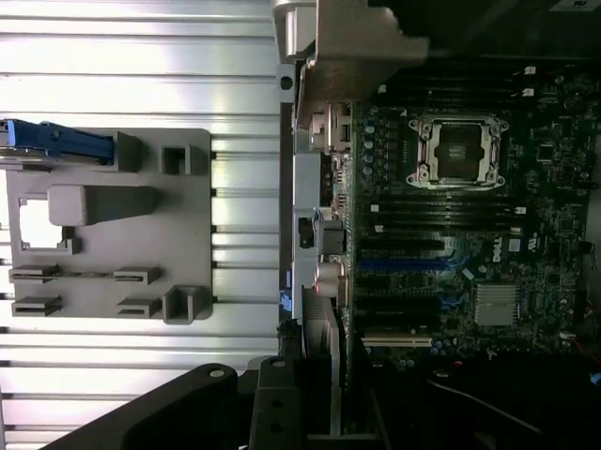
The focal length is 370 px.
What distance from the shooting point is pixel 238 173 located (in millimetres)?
397

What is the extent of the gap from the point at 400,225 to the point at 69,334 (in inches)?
15.34

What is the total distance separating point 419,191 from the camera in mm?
379

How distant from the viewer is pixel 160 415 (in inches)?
3.24

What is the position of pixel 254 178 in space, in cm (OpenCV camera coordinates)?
(-4.8, -5.5, 39.7)

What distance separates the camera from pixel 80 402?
0.428m

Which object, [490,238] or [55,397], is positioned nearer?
[490,238]

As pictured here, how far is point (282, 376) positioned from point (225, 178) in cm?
32.1

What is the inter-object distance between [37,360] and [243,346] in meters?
0.242

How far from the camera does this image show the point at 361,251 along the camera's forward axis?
387 mm

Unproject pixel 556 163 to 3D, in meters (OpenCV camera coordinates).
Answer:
(0.265, -0.068, 0.377)

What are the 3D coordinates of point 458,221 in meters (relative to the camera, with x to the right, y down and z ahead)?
(0.165, -0.008, 0.382)

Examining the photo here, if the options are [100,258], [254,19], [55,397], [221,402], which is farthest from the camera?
[55,397]

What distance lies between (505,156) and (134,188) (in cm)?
37.2

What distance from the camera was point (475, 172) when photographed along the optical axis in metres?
0.375

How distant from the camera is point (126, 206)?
13.08 inches

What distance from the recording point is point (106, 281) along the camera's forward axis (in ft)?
1.322

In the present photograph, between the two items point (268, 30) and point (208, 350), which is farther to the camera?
point (208, 350)

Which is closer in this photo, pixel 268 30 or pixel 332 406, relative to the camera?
pixel 332 406

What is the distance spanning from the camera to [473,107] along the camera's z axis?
36.8cm

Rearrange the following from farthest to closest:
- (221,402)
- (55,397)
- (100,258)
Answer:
(55,397) > (100,258) > (221,402)

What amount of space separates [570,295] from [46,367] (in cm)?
59.4

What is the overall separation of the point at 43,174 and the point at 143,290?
6.36 inches
